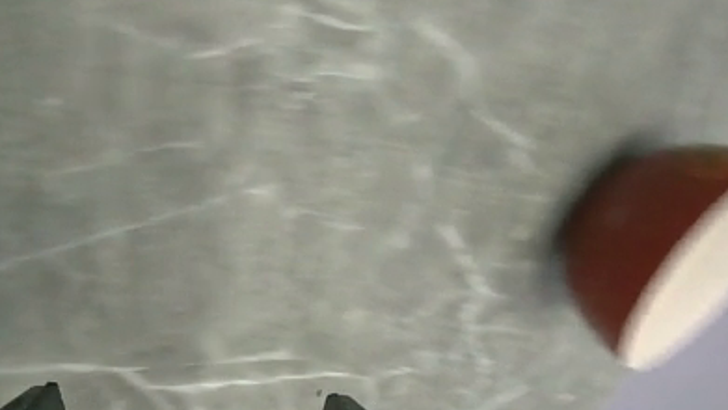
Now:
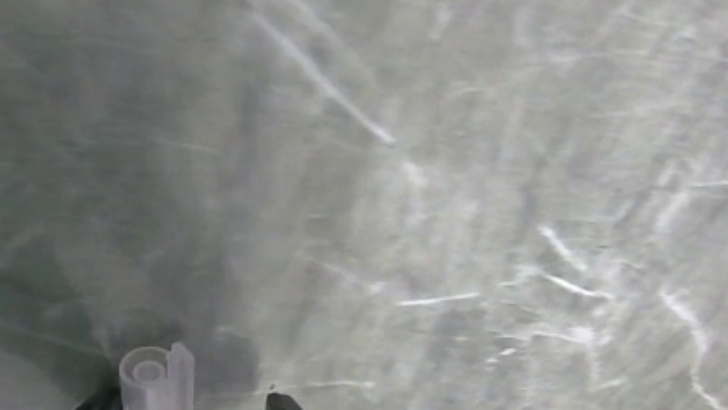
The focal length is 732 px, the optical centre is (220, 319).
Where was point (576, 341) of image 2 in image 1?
[360, 78]
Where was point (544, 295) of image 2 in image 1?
[315, 34]
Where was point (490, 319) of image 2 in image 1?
[277, 64]
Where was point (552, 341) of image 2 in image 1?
[338, 81]
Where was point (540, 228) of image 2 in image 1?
out of view
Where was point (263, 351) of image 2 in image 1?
[90, 120]
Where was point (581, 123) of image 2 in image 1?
out of view
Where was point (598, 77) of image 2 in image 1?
out of view
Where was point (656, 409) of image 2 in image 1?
[455, 141]
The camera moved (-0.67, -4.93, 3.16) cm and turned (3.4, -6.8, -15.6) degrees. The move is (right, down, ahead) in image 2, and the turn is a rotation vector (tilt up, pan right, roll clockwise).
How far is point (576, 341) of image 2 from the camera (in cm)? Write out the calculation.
In image 1: (360, 78)
Lens distortion: small
Without the rotation = (360, 78) rotated by (-3.4, 6.8, 15.6) degrees = (504, 176)
Shift in y = 176 - 341 = -165 px
Pixels from centre = 176 - 319 = -143 px
Depth = (focal length * move down - pixels from centre * move ahead) / shift = (732 * (-4.93) - (-143) * 3.16) / (-165) = (-3608.76 - (-451.88)) / (-165) = -3156.88 / (-165) = 19.1 cm
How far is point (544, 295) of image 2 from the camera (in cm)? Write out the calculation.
In image 1: (315, 34)
Lens distortion: small
Without the rotation = (315, 34) rotated by (-3.4, 6.8, 15.6) degrees = (470, 123)
Shift in y = 123 - 295 = -172 px
Pixels from centre = 123 - 319 = -196 px
Depth = (focal length * move down - pixels from centre * move ahead) / shift = (732 * (-4.93) - (-196) * 3.16) / (-172) = (-3608.76 - (-619.36)) / (-172) = -2989.4 / (-172) = 17.4 cm
